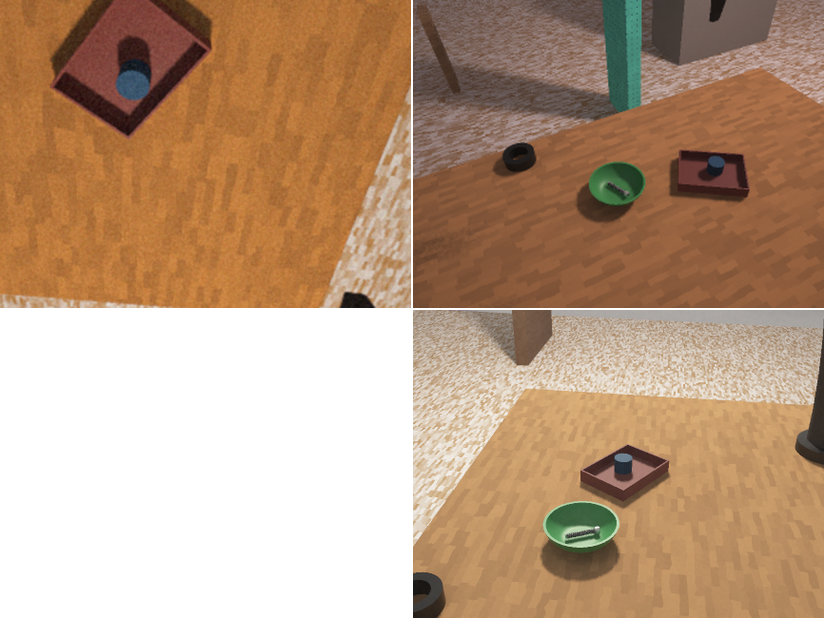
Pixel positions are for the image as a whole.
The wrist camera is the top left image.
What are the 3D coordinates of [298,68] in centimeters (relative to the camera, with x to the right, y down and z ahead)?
(7.3, -6.7, 37.2)

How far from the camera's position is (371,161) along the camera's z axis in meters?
0.43

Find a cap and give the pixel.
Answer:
(133, 79)

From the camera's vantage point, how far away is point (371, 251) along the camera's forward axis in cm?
169.9

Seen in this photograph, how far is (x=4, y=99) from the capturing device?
0.38m

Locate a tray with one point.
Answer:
(126,40)

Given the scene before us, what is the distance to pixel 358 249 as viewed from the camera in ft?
5.55

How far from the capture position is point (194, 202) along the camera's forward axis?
17.85 inches

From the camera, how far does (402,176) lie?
1.50 metres

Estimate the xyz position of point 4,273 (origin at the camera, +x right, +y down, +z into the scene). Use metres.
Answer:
(-0.219, 0.130, 0.510)

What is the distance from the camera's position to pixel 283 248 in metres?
0.49

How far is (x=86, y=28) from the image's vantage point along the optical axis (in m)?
0.35
